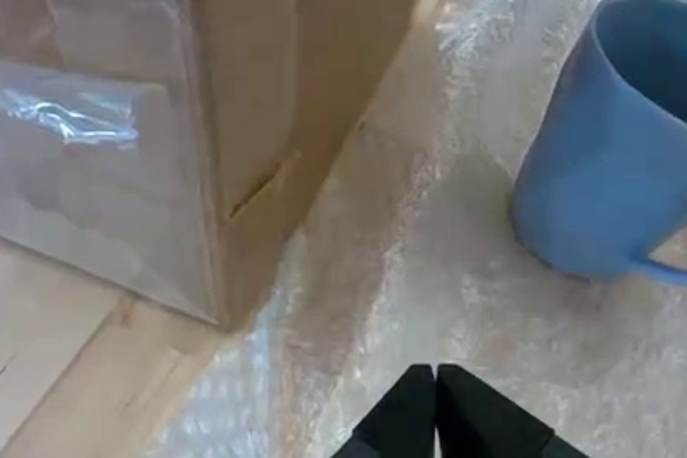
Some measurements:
By my estimate, the bubble wrap near [657, 368] is 25 centimeters from the camera.
In the left-right direction, the mug near [684, 154] is displaced from the claw by 9 centimeters right.
In the gripper's camera frame, the direction toward the brown cardboard box near [117, 122] is up.
The lateral offset of the brown cardboard box near [117, 122] from the gripper fingertips is 8 centimeters left.
